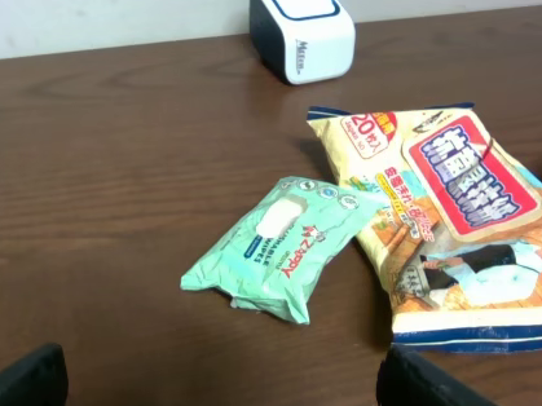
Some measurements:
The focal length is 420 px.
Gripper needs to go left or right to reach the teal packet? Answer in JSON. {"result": "right"}
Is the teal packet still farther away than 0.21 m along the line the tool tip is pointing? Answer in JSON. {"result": false}
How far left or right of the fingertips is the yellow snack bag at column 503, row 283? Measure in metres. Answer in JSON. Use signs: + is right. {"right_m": 0.141}
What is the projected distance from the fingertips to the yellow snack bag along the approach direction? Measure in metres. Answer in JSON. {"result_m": 0.101}
